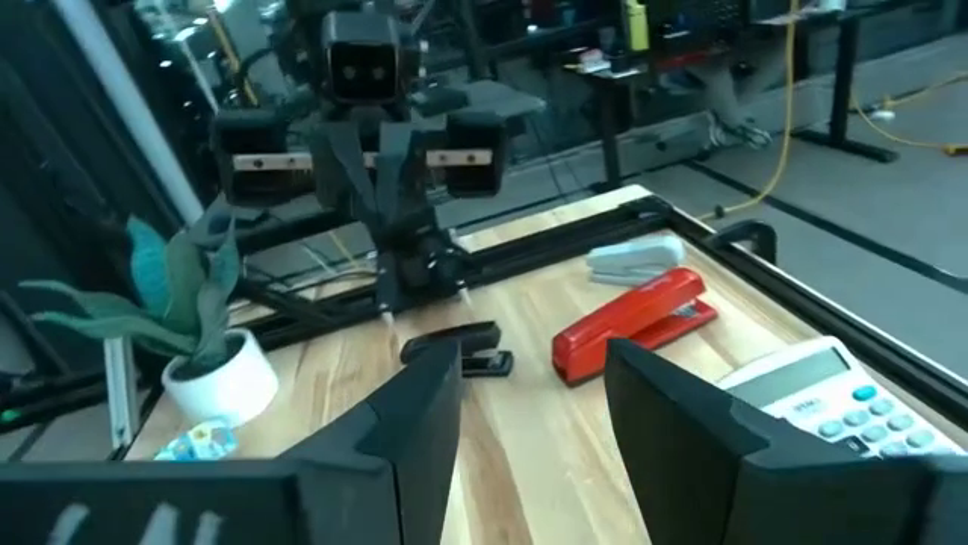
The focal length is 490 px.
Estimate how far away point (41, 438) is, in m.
0.594
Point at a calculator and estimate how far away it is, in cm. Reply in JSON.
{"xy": [808, 385], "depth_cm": 36.9}
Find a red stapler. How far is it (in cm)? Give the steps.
Location: (657, 311)
Edges: (553, 364), (704, 288)
Size in pixels = √((704 - 553)² + (364 - 288)²) = 169 px
True size ≈ 17.1 cm
Depth = focal length × true size / size in pixels = 490 × 17.1 / 169 = 49.6 cm
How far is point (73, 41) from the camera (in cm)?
254.7
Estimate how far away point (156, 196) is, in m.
2.860
